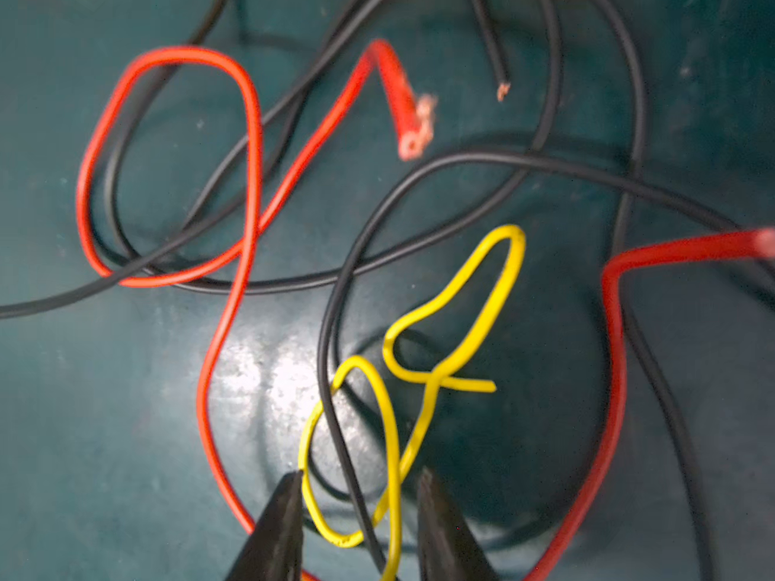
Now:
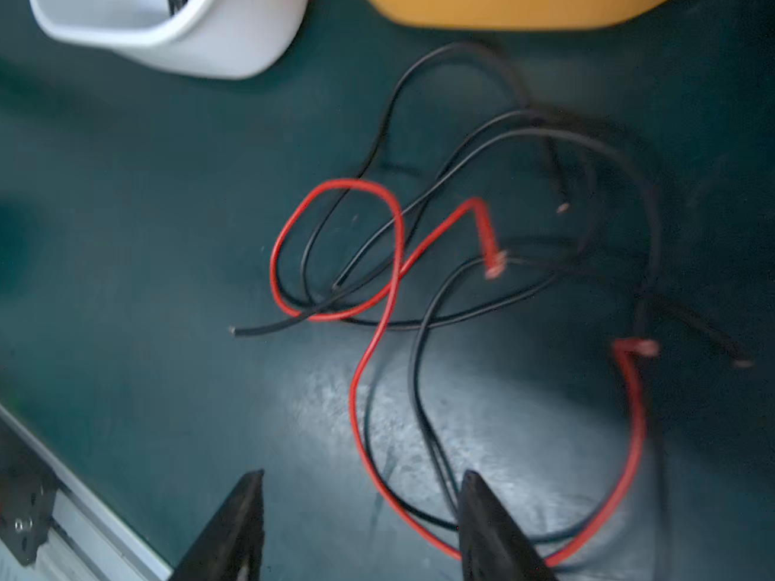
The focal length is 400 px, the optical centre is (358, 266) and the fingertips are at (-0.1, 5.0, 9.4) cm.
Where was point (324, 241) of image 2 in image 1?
[153, 161]
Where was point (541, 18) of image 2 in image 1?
out of view
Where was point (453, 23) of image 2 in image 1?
out of view
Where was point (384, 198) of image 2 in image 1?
[235, 76]
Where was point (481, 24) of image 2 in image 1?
out of view
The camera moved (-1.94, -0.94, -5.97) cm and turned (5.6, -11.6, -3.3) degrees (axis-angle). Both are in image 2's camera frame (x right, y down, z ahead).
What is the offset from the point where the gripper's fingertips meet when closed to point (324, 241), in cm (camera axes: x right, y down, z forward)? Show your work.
In image 1: (153, 161)
Lens distortion: small
With the camera's turn undone = (153, 161) rotated by (-5.6, 11.6, 3.3) degrees = (254, 200)
Shift in x = 254 − 324 = -70 px
Pixels from centre = 254 − 358 = -104 px
Depth = (focal length × move right − pixels from centre × move ahead) ÷ shift = (400 × (-1.94) − (-104) × (-5.97)) ÷ (-70) = (-776 − 620.88) ÷ (-70) = -1396.88 ÷ (-70) = 20.0 cm
Right of the camera = (x − centre x) × depth ÷ focal length = (324 − 358) × 20.0 ÷ 400 = -1.7 cm
Down from the camera = (y − centre y) × depth ÷ focal length = (241 − 266) × 20.0 ÷ 400 = -1.2 cm
Offset = (right, down, depth) − fingertips = (-1.7, -1.2, 20.0) − (-0.1, 5.0, 9.4) = (-1.6, -6.2, 10.6) cm
If I closed now, would that point be between the fingertips? no
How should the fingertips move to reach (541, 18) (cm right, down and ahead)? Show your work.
In image 1: out of view, so can't triangulate
Depth ≈ 15.3 cm
Right of the camera ≈ 7.0 cm
Down from the camera ≈ -8.9 cm
Offset = (right, down, depth) − fingertips = (7.0, -8.9, 15.3) − (-0.1, 5.0, 9.4) = (7.1, -13.9, 5.9) cm
If I closed now, would that point be between the fingertips? no
